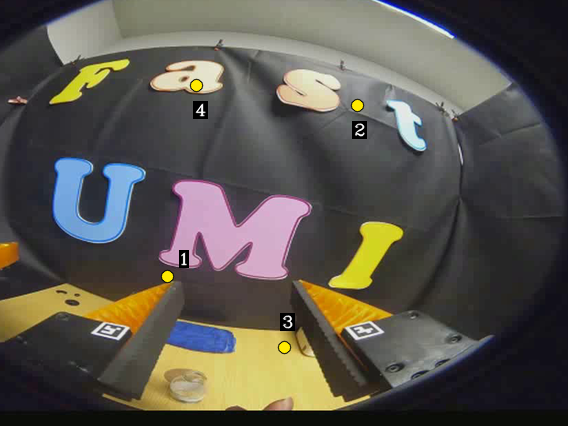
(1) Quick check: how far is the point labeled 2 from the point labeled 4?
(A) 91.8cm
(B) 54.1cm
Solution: B
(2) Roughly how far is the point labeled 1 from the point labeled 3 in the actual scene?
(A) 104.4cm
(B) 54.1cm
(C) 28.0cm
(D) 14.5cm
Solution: B
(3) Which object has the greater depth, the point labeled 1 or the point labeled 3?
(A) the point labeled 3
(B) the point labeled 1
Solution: A
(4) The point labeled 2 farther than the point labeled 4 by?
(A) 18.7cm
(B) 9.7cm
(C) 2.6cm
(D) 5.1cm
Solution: B
